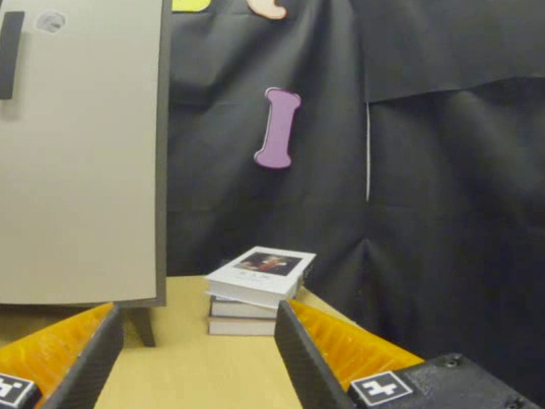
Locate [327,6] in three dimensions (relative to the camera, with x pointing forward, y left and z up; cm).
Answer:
(104.7, -27.0, 85.5)

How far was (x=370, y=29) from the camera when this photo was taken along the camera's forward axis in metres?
1.02

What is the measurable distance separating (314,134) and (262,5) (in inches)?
22.23

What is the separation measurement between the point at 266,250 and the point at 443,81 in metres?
0.78

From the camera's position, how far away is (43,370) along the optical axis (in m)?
0.07

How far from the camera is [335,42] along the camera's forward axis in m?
1.07

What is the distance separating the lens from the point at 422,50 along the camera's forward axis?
862 millimetres

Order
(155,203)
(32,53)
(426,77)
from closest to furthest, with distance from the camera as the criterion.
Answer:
(32,53) < (155,203) < (426,77)

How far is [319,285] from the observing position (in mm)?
1226

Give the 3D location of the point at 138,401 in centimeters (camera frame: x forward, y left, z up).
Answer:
(35.4, 16.4, -32.5)

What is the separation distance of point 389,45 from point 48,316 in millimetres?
1330

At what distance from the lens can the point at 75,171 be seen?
15.01 inches

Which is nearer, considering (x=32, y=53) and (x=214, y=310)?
(x=32, y=53)

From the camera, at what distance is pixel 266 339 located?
0.59 metres

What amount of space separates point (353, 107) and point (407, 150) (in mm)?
267

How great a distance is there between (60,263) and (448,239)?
100.3cm

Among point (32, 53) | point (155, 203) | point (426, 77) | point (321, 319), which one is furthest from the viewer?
point (426, 77)

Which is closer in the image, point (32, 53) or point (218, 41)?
point (32, 53)

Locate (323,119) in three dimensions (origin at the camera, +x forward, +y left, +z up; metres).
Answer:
(1.113, -0.191, 0.334)

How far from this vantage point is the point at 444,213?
922mm

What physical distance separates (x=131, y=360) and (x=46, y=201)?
0.33m

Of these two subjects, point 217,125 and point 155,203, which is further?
point 217,125

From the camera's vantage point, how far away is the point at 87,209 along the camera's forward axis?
15.89 inches
